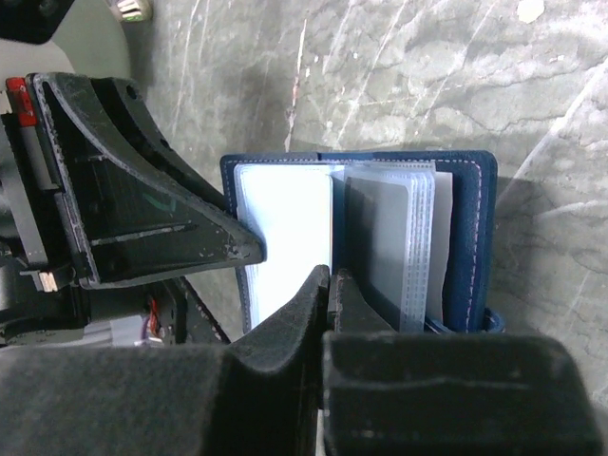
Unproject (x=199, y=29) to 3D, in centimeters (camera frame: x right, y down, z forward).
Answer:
(-7.7, -14.7, 31.5)

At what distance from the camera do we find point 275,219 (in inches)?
7.99

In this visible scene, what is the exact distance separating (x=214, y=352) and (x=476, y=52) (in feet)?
0.412

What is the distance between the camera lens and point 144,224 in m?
0.214

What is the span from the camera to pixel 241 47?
0.844 ft

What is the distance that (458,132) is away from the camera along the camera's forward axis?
0.131m

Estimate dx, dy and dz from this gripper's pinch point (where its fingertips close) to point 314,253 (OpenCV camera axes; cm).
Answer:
(-0.6, -0.7, 3.9)

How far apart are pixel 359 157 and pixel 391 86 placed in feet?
0.096

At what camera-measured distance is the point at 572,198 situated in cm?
10.2

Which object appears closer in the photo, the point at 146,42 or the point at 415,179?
the point at 415,179

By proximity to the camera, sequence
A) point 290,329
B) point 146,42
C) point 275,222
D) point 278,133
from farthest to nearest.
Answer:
point 146,42
point 278,133
point 275,222
point 290,329

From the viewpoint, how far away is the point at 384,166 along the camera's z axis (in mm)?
138

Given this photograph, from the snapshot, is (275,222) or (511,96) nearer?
(511,96)

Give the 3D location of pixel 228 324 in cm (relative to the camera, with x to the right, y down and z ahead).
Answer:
(-5.5, 7.1, 31.4)

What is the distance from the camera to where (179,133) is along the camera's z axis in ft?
1.215

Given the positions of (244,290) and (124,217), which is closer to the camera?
(124,217)

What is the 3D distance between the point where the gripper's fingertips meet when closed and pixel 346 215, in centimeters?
2.9

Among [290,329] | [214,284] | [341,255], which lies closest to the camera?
[290,329]

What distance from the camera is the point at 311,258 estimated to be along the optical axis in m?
0.191

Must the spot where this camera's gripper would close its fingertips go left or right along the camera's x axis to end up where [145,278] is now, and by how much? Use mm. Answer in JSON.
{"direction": "left", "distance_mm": 89}

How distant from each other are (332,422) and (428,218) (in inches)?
3.46

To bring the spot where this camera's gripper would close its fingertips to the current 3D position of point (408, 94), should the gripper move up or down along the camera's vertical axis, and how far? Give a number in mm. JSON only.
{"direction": "up", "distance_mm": 67}

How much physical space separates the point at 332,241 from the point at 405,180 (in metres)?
0.062

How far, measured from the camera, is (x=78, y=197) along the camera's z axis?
19.9cm

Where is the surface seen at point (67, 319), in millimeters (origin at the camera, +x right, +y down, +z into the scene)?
(-208, 81, 390)

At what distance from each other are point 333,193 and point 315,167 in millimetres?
17

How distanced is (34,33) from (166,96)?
18.5 cm
